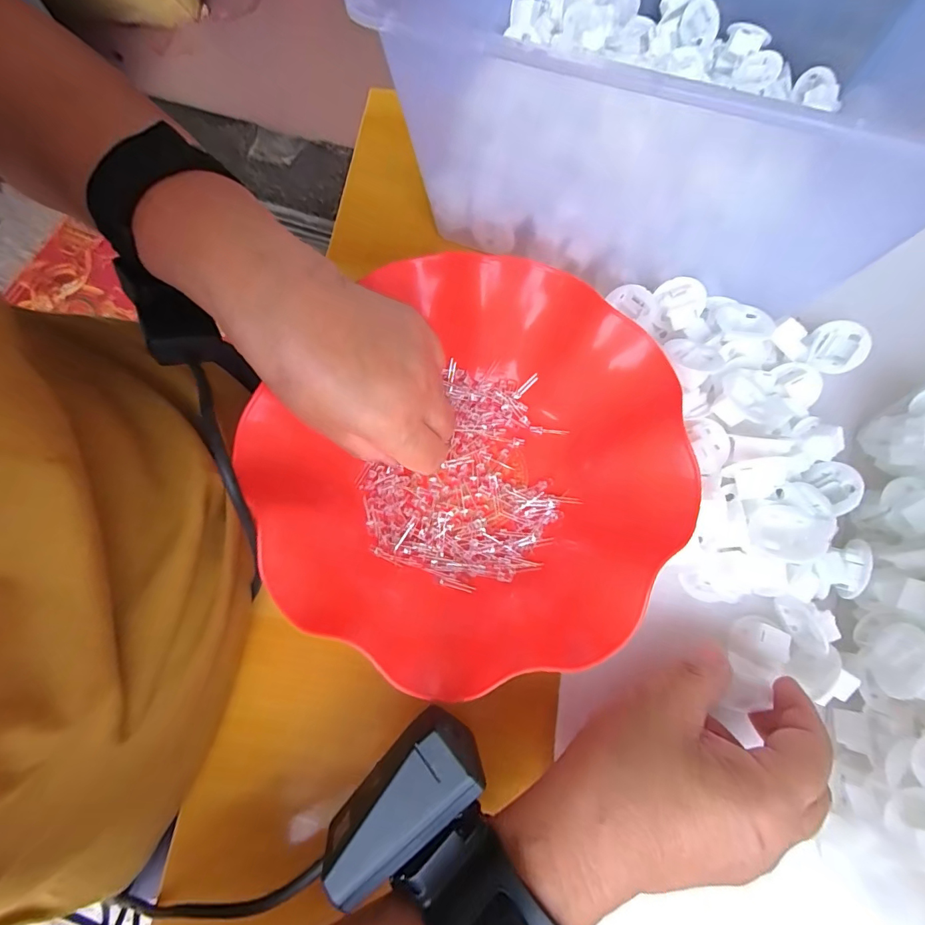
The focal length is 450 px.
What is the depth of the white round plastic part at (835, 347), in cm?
29.3
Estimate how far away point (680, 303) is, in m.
0.276
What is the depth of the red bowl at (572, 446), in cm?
25.6
